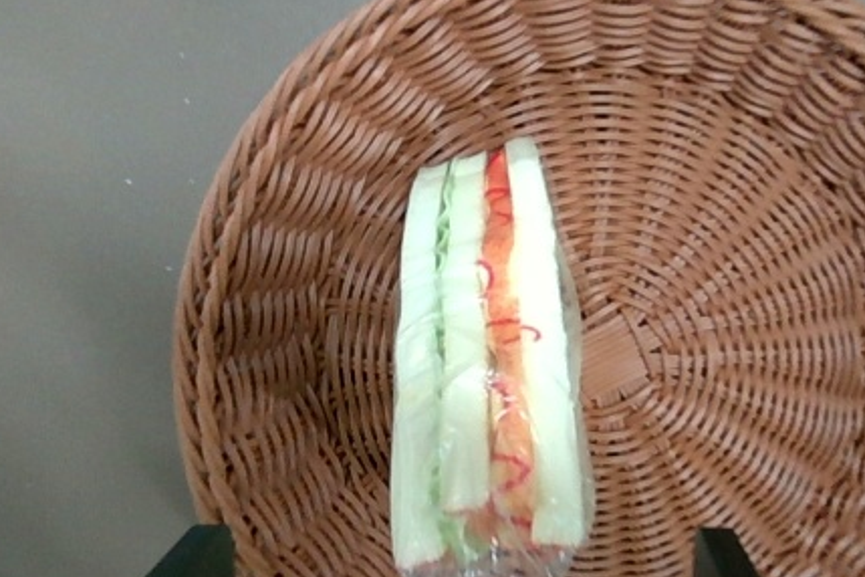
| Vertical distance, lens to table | 31.2 centimetres |
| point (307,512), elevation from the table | 3.0 centimetres |
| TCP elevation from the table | 15.3 centimetres |
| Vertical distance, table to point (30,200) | 0.0 centimetres |
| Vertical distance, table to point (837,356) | 1.9 centimetres |
